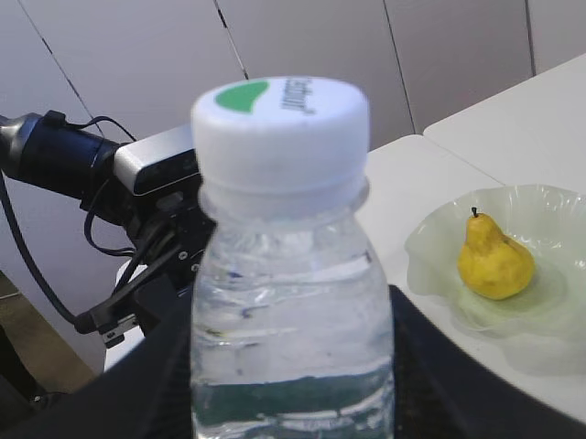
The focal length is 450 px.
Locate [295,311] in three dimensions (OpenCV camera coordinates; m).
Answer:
(0.000, 0.020, 0.082)

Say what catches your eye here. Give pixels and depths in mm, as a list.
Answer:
- plate [549, 215]: 512 mm
- pear [494, 261]: 458 mm

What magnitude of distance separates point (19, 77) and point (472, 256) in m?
1.033

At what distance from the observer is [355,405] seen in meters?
0.082

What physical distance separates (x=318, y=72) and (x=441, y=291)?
0.841 meters

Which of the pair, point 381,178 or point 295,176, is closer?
point 295,176

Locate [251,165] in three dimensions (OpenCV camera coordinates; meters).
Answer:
(-0.008, -0.007, 0.082)

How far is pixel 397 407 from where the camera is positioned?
0.302ft

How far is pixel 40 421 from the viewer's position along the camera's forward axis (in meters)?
0.064

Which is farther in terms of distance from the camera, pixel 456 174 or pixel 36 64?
pixel 36 64

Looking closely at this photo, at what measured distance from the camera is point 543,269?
1.615ft

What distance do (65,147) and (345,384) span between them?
30.8 centimetres

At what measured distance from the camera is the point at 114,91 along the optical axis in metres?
1.088

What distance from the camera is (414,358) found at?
82 mm

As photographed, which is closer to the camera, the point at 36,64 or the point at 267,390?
the point at 267,390

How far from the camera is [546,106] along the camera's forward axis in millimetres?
782

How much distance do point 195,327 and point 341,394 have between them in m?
0.032

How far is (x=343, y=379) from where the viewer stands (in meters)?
0.082
